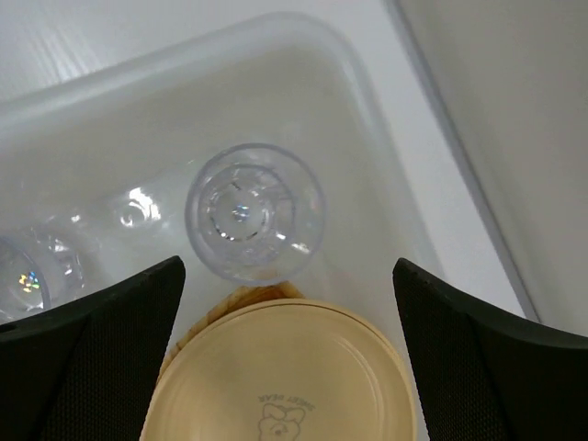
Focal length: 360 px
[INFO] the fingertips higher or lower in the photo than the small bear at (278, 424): higher
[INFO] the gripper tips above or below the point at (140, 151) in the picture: below
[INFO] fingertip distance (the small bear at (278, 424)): 18.7 cm
